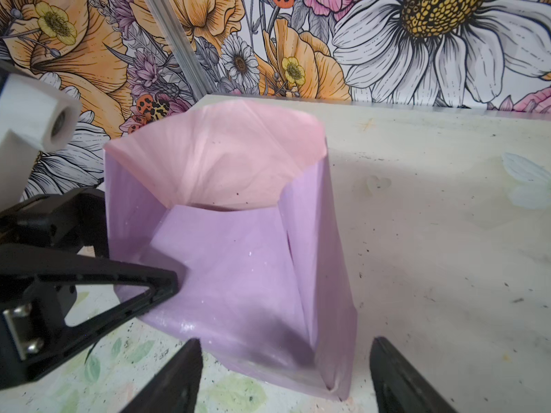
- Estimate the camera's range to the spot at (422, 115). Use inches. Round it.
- Maybe 15 in.
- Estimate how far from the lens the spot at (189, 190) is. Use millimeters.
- The depth is 175 mm.
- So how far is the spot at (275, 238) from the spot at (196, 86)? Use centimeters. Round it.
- It's about 76 cm.
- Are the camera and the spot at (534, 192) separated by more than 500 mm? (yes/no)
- no
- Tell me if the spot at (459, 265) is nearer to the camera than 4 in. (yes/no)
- no
